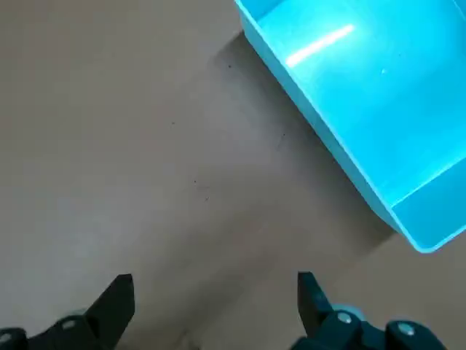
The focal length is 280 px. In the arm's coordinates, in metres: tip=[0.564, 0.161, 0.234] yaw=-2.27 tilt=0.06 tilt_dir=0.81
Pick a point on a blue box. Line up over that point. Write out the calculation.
Blue box: at (377, 65)
Spot straight below the gripper: (237, 197)
Error right in the image ≈ 0.176 m
Error up in the image ≈ 0.169 m
Image right, in the arm's axes = (cos(yaw), sin(yaw)) = (cos(-2.27), sin(-2.27)) = (-0.644, -0.765)
Image up, in the arm's axes = (-sin(yaw), cos(yaw)) = (0.765, -0.644)
Move = error right × image right + error up × image up = 0.176 × (-0.644, -0.765) + 0.169 × (0.765, -0.644) = (0.016, -0.243) m
Goal = tip + move = (0.564, 0.161) + (0.016, -0.243) = (0.580, -0.082) m
Distance to move = √(0.016² + (-0.243)²) = 0.244 m
Lined up already (within 0.02 m)? 0.244 ≥ 0.02, so no
